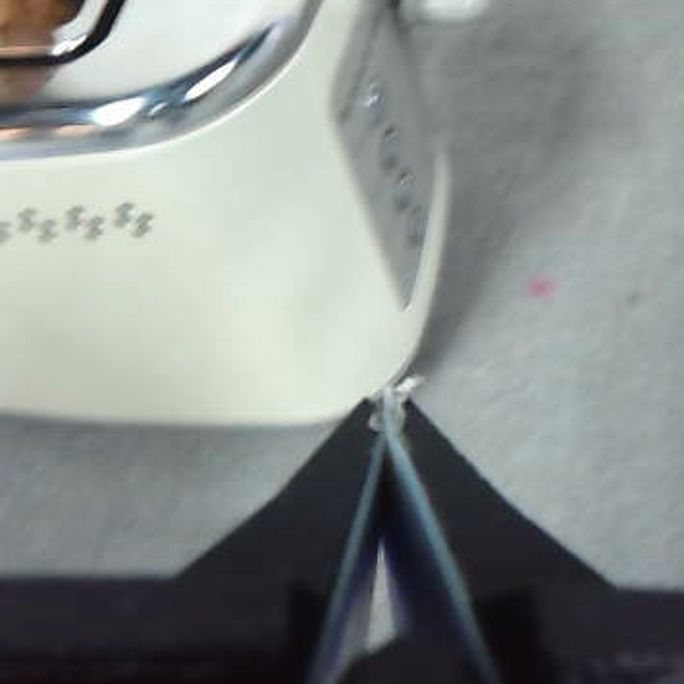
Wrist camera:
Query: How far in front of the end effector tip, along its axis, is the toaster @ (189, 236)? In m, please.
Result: 0.096 metres
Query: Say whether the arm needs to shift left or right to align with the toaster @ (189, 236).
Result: left
